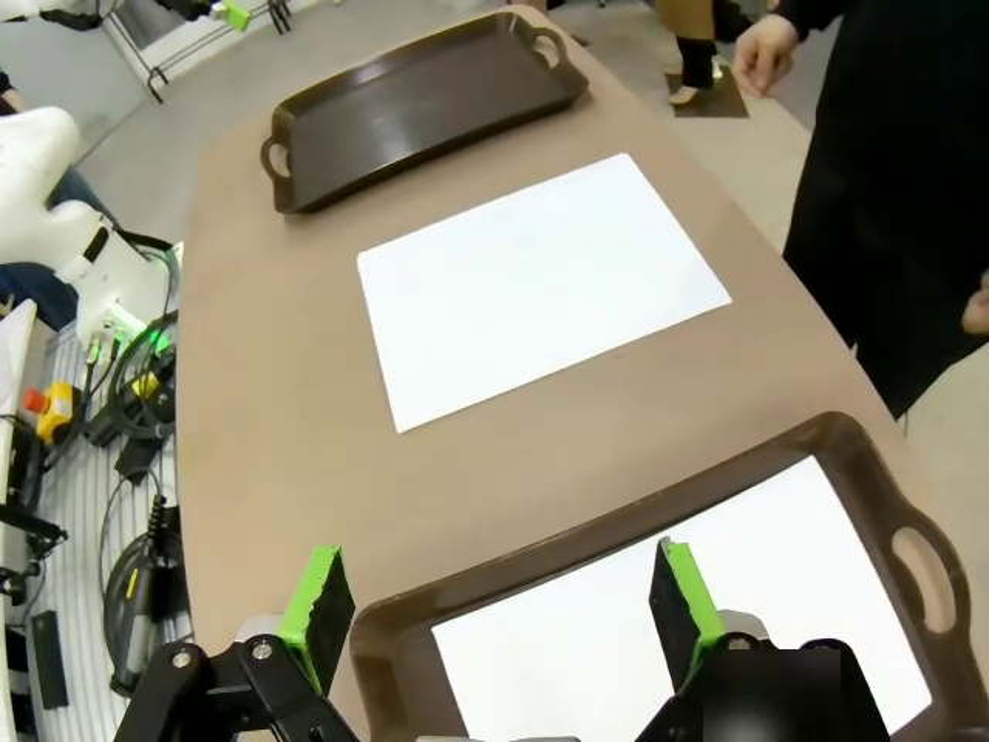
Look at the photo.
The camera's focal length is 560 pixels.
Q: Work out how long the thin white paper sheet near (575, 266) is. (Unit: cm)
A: approx. 29.8 cm
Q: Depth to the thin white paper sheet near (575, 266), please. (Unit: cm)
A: approx. 48.7 cm
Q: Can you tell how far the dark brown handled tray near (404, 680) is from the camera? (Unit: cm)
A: approx. 35.4 cm
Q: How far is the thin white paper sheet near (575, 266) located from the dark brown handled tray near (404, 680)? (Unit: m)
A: approx. 0.367 m
